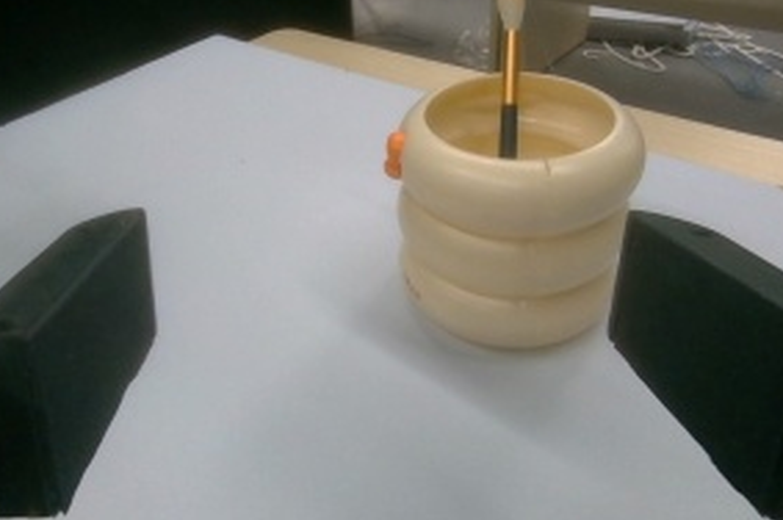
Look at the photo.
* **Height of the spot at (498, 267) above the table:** 0.06 metres.
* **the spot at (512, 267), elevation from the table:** 0.06 metres.
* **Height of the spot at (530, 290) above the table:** 0.05 metres.
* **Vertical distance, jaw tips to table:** 0.16 metres.
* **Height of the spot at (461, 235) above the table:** 0.07 metres.
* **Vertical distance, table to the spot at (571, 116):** 0.08 metres.
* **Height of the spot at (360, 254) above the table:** 0.00 metres.
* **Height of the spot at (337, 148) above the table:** 0.00 metres.
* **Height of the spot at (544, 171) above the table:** 0.10 metres.
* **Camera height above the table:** 0.23 metres.
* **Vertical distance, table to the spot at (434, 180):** 0.09 metres.
